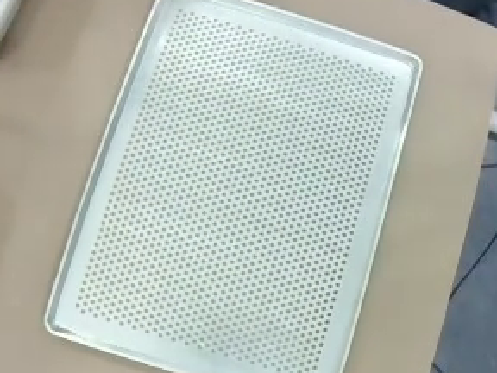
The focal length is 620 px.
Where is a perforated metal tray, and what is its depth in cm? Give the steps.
Location: (218, 258)
Edge pixels: (99, 152), (376, 235)
Span in pixels = √((376 − 99)² + (235 − 152)²) = 289 px
Actual span ≈ 30.7 cm
Distance from the camera = focal length × actual span / span in pixels = 620 × 30.7 / 289 = 65.9 cm
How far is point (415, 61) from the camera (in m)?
0.680
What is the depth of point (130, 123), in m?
0.640
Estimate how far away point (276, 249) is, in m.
0.644
